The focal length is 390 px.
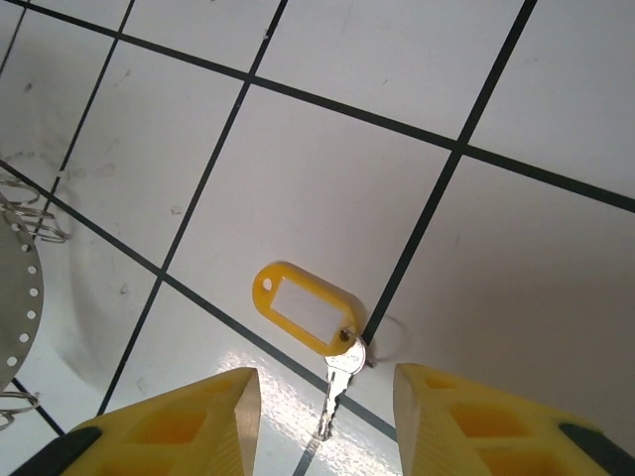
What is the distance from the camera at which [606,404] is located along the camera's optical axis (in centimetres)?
11.3

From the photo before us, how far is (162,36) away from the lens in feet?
0.671

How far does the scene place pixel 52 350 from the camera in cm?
20.9

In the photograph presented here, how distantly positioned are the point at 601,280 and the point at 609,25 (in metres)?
0.081

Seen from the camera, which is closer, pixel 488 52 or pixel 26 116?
pixel 488 52

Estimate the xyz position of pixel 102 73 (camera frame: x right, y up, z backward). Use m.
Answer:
(-0.122, 0.096, -0.220)

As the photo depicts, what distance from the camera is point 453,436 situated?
61mm

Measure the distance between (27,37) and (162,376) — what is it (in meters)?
0.241

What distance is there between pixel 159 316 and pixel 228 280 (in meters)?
0.042

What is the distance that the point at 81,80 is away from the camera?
0.744ft

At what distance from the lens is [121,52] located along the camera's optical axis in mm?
216

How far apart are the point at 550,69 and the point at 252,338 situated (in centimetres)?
14.6

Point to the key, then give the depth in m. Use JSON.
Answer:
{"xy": [337, 382], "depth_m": 0.143}

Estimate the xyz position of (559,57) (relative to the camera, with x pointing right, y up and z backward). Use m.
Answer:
(0.080, 0.061, -0.129)

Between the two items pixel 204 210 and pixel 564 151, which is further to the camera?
pixel 204 210

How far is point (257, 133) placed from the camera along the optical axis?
0.173m

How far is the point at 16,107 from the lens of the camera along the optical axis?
0.250 meters

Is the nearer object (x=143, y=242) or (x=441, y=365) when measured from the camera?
(x=441, y=365)
